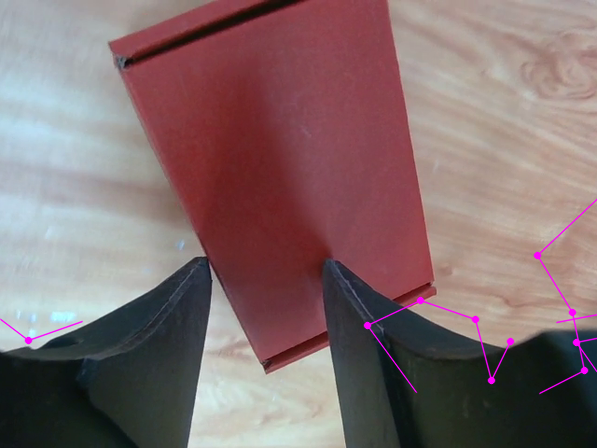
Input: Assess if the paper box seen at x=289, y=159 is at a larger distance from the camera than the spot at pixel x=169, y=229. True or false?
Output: False.
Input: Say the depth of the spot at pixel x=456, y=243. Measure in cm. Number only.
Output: 20.3
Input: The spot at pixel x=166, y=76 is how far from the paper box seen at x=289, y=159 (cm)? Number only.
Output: 4.5
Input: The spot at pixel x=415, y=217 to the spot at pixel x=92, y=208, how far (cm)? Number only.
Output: 11.9
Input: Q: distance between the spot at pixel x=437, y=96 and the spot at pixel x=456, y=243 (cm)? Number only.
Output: 7.4
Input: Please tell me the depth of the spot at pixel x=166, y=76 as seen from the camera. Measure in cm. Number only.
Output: 10.8
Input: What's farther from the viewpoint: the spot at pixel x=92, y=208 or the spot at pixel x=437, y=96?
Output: spot at pixel x=437, y=96
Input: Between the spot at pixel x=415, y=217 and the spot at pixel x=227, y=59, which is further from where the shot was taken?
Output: spot at pixel x=415, y=217
